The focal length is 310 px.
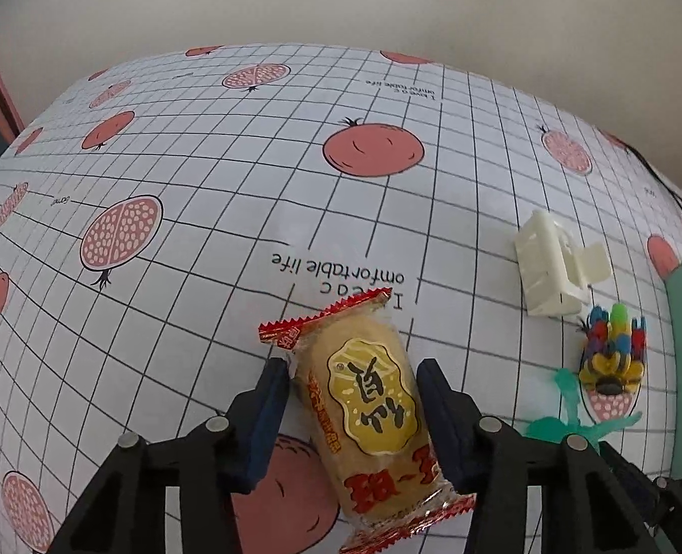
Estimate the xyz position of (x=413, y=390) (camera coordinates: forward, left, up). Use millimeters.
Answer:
(99, -25, -39)

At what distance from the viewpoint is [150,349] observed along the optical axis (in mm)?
129

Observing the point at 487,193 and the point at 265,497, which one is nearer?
the point at 265,497

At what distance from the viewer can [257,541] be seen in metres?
0.089

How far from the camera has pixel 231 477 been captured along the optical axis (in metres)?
0.061

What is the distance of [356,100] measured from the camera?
23.5 cm

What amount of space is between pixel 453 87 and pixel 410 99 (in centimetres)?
6.9

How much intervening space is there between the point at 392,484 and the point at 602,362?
0.367 feet

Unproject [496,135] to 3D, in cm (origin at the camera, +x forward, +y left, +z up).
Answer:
(22.0, -13.1, 12.2)

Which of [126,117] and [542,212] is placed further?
[126,117]

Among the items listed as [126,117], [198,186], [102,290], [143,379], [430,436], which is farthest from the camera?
[126,117]

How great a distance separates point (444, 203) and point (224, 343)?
14.5cm

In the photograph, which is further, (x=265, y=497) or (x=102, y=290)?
(x=102, y=290)

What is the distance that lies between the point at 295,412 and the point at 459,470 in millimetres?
74

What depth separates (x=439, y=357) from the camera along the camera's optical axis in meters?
0.131

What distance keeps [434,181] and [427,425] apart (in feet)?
0.487

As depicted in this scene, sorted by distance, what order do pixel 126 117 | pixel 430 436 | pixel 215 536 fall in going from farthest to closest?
pixel 126 117 > pixel 430 436 > pixel 215 536

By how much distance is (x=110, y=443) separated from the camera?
0.104m

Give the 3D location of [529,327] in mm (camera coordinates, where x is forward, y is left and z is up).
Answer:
(138, -98, -26)

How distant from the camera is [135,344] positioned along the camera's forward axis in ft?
0.426

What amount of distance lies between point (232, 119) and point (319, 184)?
4.52 inches

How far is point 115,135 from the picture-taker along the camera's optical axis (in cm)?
22.8

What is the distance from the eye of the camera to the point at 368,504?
0.084m
